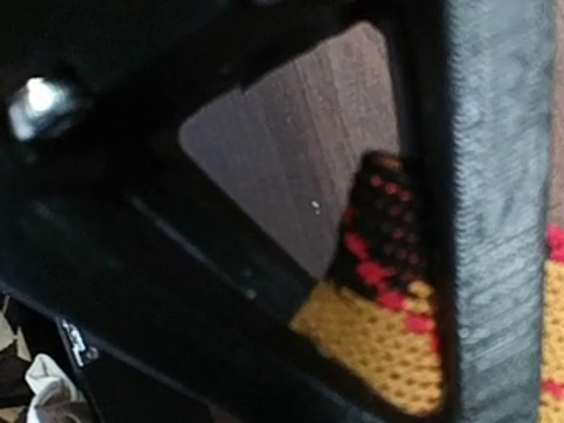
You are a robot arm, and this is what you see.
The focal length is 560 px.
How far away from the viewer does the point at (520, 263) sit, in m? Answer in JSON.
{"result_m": 0.049}

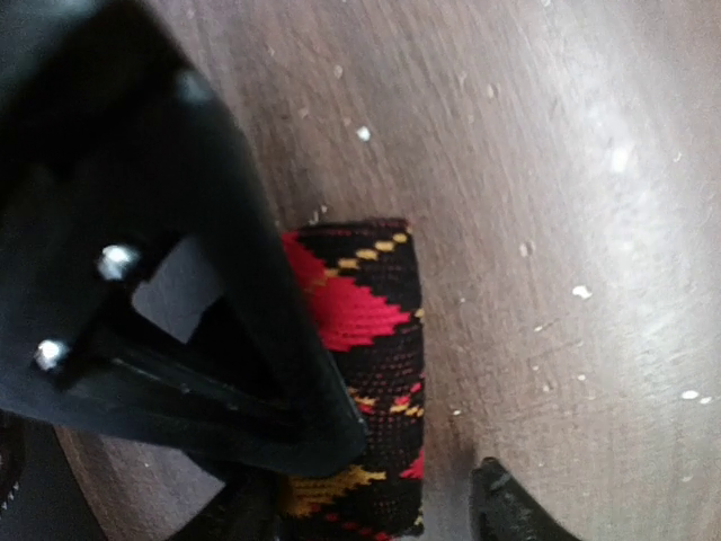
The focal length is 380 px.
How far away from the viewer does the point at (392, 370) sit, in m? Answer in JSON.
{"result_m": 0.080}

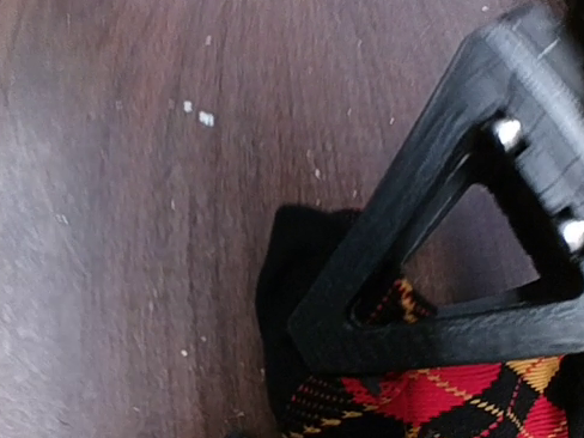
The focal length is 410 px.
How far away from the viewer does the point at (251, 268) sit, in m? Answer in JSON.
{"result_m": 0.111}

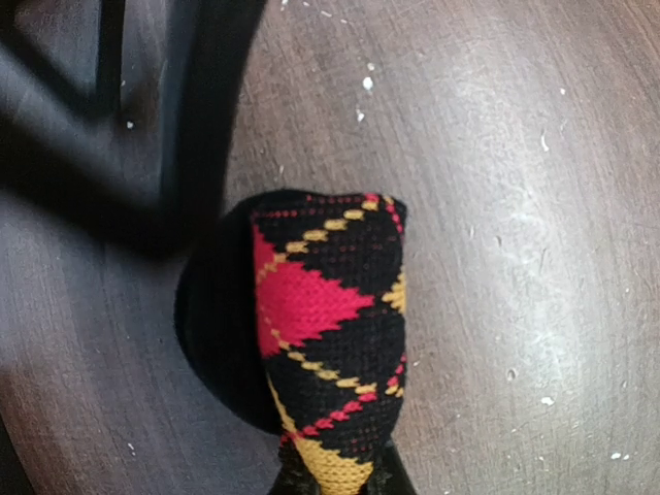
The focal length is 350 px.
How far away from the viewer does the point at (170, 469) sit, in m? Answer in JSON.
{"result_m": 0.111}

